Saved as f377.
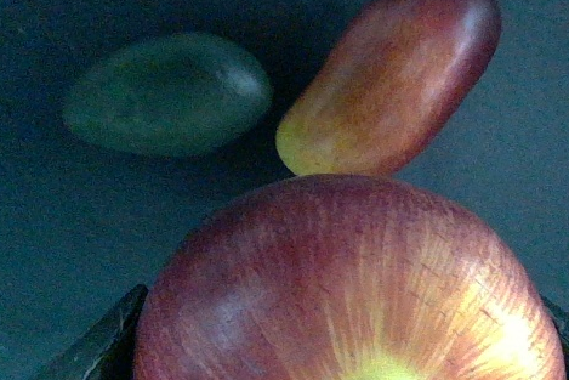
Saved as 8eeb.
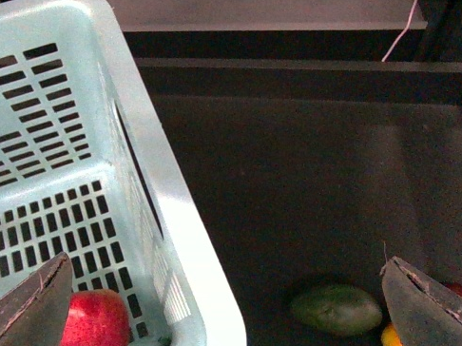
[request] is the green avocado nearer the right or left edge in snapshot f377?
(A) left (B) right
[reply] (A) left
